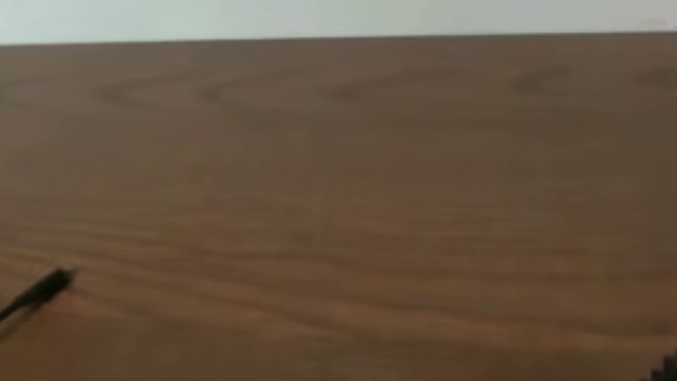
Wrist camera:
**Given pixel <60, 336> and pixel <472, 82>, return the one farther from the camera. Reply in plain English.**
Of pixel <60, 336> and pixel <472, 82>, the one with the larger depth is pixel <472, 82>.

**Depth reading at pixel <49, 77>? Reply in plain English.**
Pixel <49, 77> sits 23.9 inches from the camera.

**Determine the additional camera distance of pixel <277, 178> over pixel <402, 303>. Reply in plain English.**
The depth of pixel <277, 178> exceeds that of pixel <402, 303> by 3.8 inches.

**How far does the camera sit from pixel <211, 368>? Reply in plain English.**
The camera is separated from pixel <211, 368> by 12.7 inches.

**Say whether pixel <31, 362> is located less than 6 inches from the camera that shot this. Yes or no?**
No

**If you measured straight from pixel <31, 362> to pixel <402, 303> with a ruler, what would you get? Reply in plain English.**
The distance from pixel <31, 362> to pixel <402, 303> is 7.0 inches.

